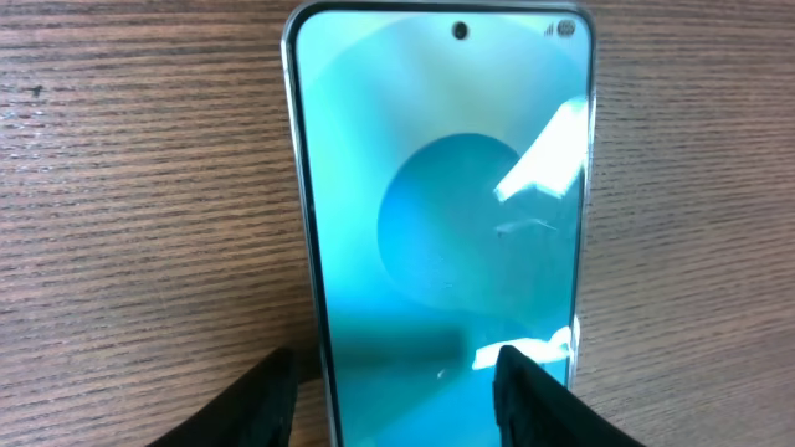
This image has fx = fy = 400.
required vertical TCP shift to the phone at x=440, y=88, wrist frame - Up 61 mm
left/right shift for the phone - Right 9 mm
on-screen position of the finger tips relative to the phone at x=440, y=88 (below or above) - Below
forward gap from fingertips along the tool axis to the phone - 15 mm
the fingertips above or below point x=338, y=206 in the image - Below
